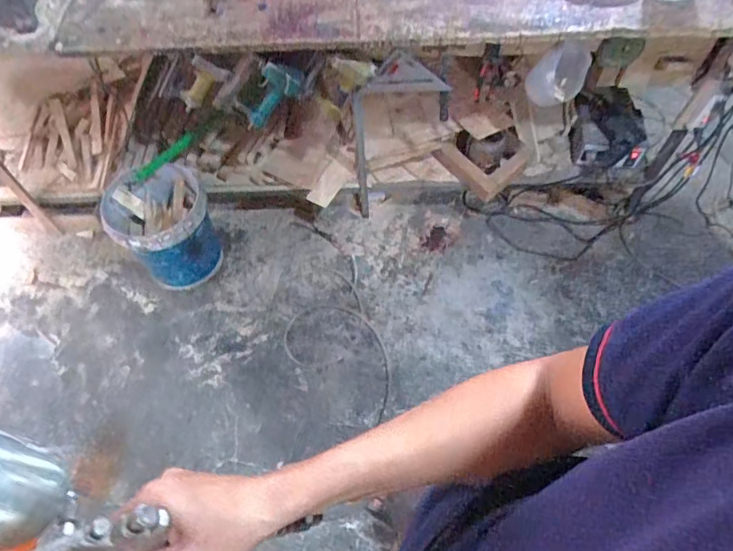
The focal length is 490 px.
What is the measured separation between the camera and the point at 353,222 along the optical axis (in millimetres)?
1718

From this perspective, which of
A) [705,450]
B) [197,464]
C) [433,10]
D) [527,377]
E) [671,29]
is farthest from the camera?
[197,464]

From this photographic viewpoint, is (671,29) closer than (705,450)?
No

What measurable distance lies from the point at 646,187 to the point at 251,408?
1316 mm

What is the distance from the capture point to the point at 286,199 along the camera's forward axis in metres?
1.647

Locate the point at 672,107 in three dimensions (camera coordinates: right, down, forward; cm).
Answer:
(102.2, -56.0, 164.7)

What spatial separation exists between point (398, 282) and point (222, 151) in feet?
2.329

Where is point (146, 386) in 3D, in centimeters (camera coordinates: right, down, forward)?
(-64.4, 32.4, 144.2)

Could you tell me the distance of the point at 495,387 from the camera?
40.8 centimetres

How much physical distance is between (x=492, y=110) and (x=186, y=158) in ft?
3.194

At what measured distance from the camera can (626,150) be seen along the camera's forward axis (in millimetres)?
1435

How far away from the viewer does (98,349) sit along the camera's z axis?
1492 mm

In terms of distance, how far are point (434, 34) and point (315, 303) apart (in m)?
0.831

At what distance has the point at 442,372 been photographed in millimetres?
1472

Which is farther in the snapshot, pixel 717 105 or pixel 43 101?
pixel 43 101

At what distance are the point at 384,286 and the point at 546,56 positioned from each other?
2.579 ft

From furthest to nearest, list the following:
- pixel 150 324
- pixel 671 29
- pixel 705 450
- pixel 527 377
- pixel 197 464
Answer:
1. pixel 150 324
2. pixel 197 464
3. pixel 671 29
4. pixel 527 377
5. pixel 705 450

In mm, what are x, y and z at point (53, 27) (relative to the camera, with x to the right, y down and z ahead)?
(-702, -555, 1105)

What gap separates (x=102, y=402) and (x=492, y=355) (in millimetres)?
1148

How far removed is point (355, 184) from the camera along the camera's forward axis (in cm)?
161.8

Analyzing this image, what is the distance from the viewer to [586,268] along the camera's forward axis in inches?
62.80

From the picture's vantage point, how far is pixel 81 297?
1.564 m
